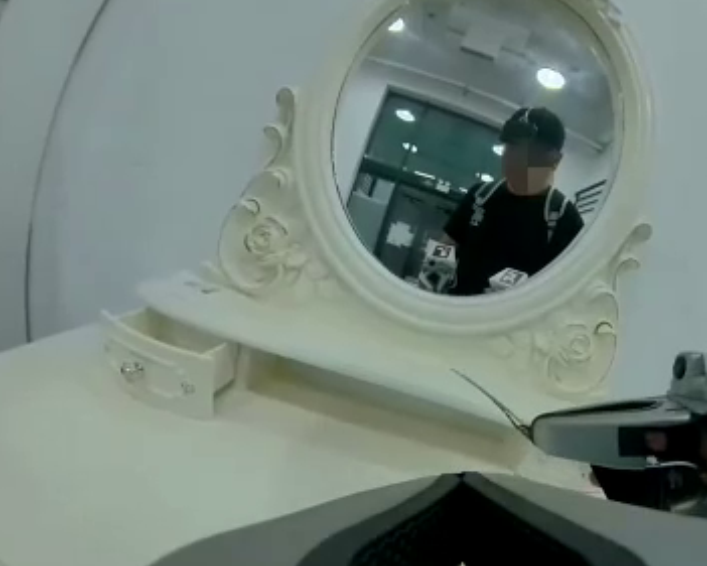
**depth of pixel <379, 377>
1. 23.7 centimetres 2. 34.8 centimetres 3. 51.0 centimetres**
2

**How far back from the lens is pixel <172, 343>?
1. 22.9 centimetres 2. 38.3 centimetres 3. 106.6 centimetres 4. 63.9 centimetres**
2

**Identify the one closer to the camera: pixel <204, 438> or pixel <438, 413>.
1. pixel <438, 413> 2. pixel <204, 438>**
2

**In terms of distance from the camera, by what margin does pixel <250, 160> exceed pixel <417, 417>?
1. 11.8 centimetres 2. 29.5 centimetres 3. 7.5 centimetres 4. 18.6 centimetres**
3

